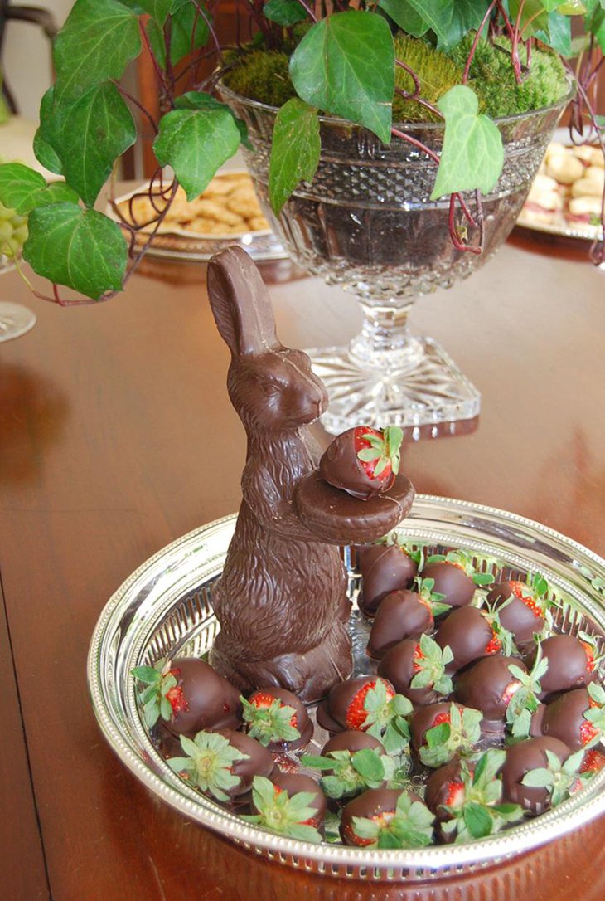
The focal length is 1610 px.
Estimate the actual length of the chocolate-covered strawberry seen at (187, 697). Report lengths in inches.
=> 2.0 inches.
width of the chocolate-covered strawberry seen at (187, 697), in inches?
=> 1.4 inches.
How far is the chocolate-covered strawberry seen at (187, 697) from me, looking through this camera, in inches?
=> 27.5 inches.
